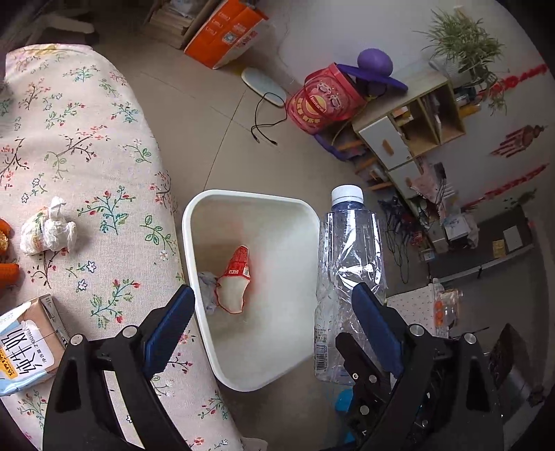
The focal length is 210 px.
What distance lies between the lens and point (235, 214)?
273mm

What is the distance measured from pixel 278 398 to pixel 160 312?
0.579 m

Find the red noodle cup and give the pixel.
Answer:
(236, 281)

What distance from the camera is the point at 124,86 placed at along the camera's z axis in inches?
7.50

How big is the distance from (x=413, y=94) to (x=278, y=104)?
677 millimetres

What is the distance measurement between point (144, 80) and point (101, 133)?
1.825 feet

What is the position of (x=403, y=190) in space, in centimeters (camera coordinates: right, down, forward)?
(92.5, -28.1, 130.1)

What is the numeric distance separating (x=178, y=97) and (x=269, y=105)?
0.455 meters

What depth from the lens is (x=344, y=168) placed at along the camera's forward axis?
118.3 cm

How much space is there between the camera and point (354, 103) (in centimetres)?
82.5

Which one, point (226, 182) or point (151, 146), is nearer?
point (151, 146)

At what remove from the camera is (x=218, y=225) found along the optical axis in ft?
0.913

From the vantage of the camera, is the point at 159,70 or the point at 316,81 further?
the point at 316,81

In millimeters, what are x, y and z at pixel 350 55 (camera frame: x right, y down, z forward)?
(407, -915, 788)

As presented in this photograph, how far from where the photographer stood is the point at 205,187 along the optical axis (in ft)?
1.753

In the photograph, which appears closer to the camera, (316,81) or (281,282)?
(281,282)

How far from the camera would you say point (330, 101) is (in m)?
0.825

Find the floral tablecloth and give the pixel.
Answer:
(87, 146)

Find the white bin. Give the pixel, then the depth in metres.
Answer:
[243,376], 0.189 metres

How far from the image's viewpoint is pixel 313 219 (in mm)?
337
